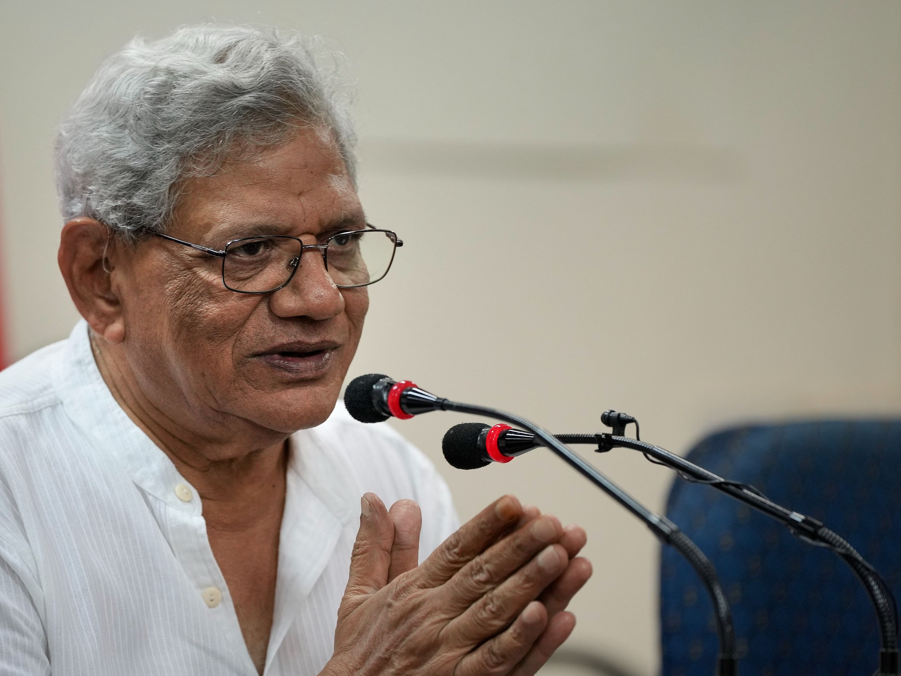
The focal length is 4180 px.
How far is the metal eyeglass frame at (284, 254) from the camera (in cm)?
245.5
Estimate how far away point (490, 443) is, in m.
2.33
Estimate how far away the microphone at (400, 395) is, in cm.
239.6
